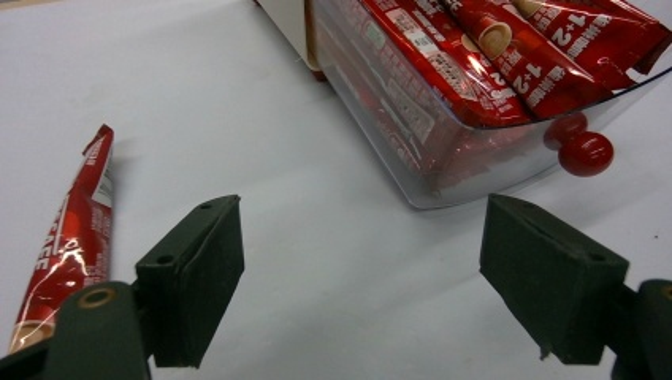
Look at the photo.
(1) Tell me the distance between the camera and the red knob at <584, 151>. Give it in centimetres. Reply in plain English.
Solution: The depth of the red knob at <584, 151> is 12.8 cm.
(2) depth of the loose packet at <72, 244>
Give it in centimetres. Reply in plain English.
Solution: The loose packet at <72, 244> sits 13.3 cm from the camera.
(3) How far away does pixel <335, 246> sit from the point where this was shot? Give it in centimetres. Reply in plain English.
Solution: Pixel <335, 246> sits 14.6 cm from the camera.
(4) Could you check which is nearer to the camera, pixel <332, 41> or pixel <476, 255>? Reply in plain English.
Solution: Of pixel <332, 41> and pixel <476, 255>, the shallower in depth is pixel <476, 255>.
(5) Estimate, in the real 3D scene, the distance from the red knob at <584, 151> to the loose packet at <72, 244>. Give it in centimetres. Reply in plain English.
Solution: The segment joining the red knob at <584, 151> and the loose packet at <72, 244> has a length of 19.9 cm.
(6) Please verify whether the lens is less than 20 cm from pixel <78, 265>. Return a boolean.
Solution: True
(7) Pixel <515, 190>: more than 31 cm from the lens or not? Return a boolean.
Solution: False
